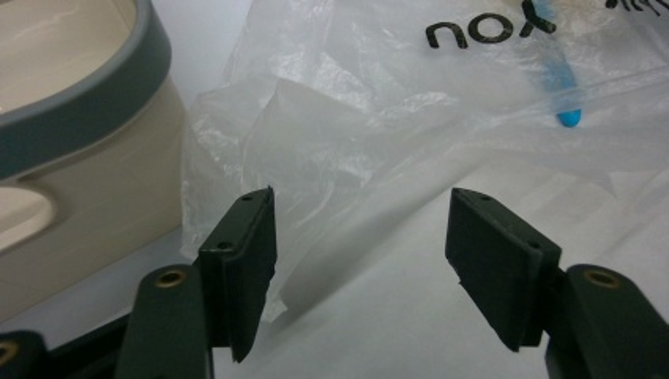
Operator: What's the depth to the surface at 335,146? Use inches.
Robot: 7.4 inches.
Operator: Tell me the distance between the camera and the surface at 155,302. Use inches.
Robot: 2.4 inches.
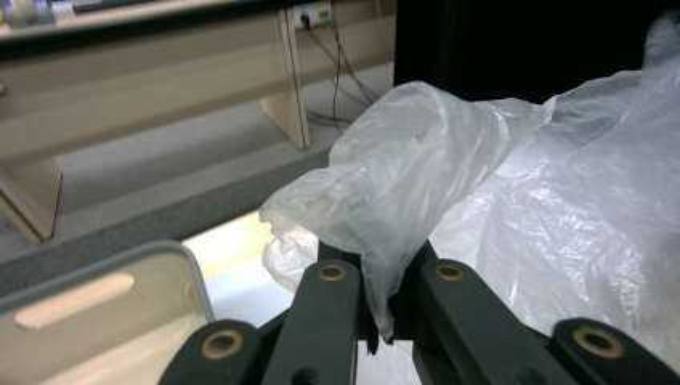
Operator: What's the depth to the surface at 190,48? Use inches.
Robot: 52.8 inches.
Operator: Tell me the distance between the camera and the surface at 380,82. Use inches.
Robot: 76.5 inches.
